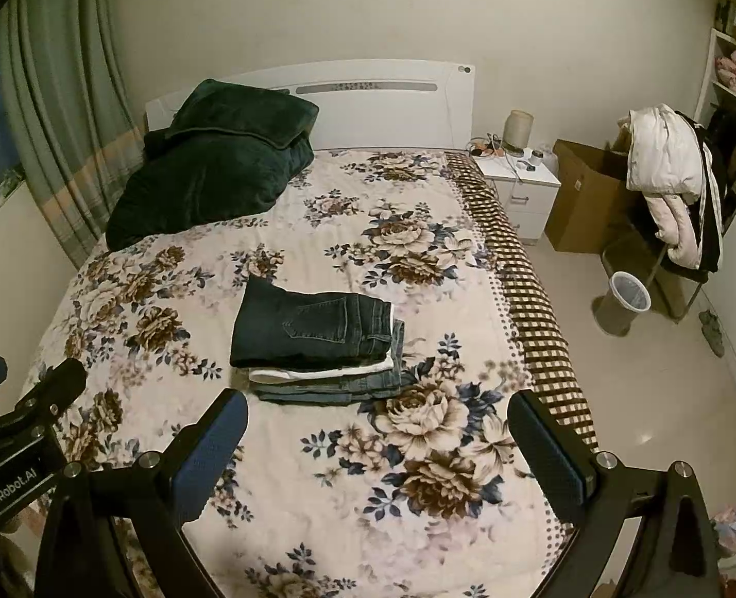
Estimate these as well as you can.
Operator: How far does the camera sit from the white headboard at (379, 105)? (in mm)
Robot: 1335 millimeters
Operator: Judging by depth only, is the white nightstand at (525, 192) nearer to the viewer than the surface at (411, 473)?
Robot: nope
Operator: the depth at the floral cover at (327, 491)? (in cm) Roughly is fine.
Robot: 51 centimeters
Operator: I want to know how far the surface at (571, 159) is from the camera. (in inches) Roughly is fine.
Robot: 54 inches
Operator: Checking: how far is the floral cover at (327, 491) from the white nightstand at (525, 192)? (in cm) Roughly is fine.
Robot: 153 centimeters
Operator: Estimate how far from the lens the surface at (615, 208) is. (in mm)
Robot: 1364 millimeters
